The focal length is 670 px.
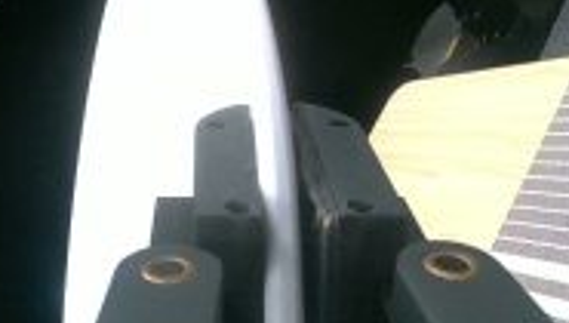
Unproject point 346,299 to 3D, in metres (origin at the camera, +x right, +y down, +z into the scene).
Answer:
(0.007, 0.016, 0.079)

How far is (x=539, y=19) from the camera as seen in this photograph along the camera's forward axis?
1629 mm

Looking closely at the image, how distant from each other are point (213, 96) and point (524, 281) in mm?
337

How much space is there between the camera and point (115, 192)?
226mm

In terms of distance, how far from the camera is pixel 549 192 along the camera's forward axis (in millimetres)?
491

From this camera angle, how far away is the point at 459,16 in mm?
1721

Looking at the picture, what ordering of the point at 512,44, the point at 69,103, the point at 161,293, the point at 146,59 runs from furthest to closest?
1. the point at 512,44
2. the point at 69,103
3. the point at 146,59
4. the point at 161,293

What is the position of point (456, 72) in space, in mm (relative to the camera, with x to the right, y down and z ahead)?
(429, -229, 1734)

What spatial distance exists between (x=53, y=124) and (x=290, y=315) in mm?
1266

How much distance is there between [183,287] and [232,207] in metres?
0.015

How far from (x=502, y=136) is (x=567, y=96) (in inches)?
2.25

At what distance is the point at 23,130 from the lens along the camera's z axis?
1229 mm

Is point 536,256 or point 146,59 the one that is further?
point 536,256

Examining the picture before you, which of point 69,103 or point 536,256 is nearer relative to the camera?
point 536,256

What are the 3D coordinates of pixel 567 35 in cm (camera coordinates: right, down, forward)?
(63.2, -28.8, 156.3)

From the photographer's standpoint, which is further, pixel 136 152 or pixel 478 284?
pixel 136 152

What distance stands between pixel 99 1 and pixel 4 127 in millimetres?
316

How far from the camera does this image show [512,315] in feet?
0.217

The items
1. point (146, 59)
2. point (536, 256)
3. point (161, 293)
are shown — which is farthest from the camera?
point (536, 256)

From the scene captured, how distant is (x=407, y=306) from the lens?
71mm

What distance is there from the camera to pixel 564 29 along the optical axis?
158.3 centimetres

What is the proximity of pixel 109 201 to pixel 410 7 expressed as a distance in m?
1.558

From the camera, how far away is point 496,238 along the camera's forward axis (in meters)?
0.502
